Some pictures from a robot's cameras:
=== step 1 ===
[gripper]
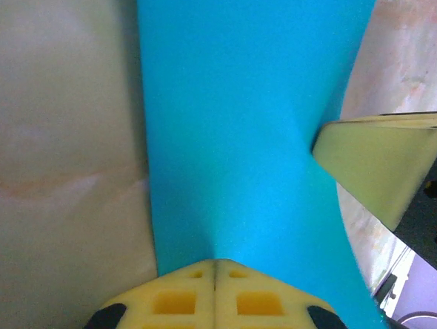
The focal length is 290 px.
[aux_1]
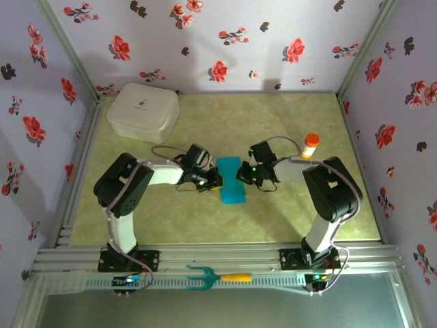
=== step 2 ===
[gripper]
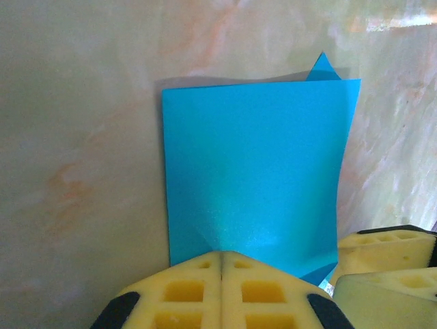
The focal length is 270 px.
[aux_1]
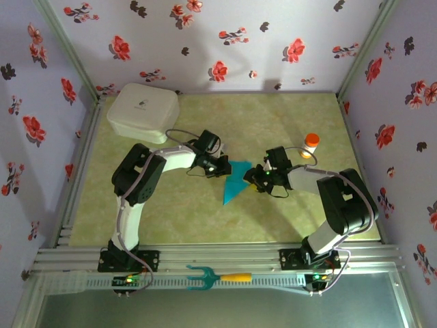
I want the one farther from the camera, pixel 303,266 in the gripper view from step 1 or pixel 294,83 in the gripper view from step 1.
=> I'd go with pixel 303,266 in the gripper view from step 1.
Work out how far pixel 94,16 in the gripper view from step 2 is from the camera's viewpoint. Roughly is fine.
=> That's 2 inches.
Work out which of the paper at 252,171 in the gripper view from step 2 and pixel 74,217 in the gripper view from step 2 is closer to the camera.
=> Pixel 74,217 in the gripper view from step 2 sits closer.
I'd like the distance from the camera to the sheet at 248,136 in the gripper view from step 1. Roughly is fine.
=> Approximately 3 inches.
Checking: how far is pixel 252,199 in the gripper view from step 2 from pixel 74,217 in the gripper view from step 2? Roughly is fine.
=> Straight line: 2 inches.
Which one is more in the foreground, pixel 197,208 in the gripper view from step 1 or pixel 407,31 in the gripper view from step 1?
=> pixel 197,208 in the gripper view from step 1
